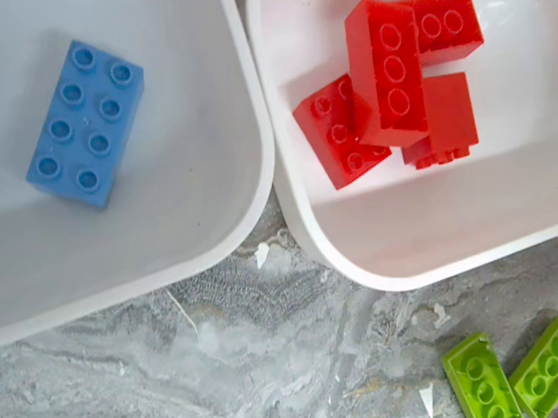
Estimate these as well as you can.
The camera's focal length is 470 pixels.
**What's your best estimate of how long the blue brick @ (96, 98) is? Roughly is fine.**
approx. 6 cm

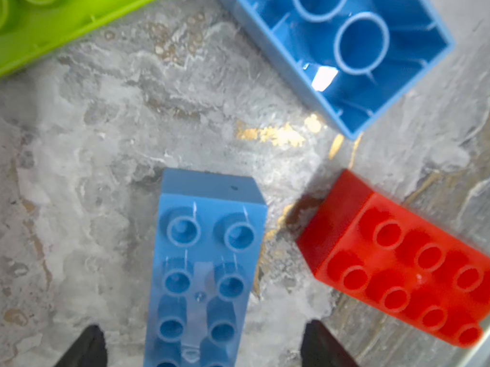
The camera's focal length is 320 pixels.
**What's your best estimate of how long the red lego @ (374, 250) is? Roughly is fine.**
approx. 7 cm

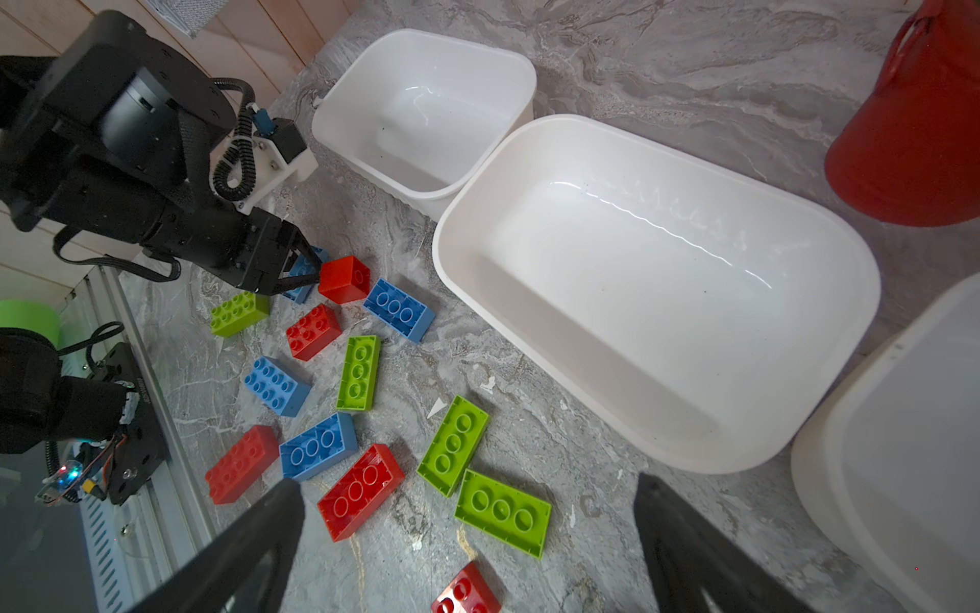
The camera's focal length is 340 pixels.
**What's your best estimate of how long the lime green lego @ (495, 507) is? Roughly is fine.**
approx. 6 cm

